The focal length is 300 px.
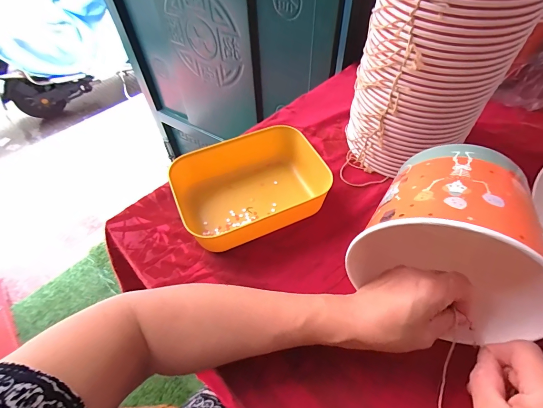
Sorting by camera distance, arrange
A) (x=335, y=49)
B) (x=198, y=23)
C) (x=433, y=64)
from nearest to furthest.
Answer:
(x=433, y=64), (x=335, y=49), (x=198, y=23)

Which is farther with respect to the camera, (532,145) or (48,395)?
(532,145)

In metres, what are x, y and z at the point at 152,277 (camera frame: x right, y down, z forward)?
(-0.146, 0.090, 0.373)

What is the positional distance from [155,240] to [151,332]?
6.00 inches

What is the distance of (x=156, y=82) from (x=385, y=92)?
3.218 feet

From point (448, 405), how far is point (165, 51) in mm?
1078

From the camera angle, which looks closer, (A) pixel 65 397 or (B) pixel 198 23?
(A) pixel 65 397

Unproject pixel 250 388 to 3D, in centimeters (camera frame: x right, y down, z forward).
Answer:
(-2.0, 17.9, 29.5)

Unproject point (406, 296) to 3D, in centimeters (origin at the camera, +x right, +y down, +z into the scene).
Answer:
(11.8, 8.1, 26.6)

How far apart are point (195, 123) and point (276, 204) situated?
2.660ft

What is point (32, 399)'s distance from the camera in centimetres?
18.9

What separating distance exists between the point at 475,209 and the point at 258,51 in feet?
2.108

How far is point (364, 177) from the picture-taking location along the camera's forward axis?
45.3cm

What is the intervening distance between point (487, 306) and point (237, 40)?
0.719m

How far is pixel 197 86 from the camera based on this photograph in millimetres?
1038

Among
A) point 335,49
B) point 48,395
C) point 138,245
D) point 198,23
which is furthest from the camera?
point 198,23

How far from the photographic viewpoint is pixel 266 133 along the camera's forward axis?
44.4cm

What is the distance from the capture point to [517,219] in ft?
0.755

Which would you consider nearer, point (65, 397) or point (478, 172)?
point (65, 397)

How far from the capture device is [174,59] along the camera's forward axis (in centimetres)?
96.0

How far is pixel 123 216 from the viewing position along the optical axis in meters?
0.432

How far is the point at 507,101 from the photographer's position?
540mm

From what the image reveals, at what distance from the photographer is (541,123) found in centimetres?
50.9
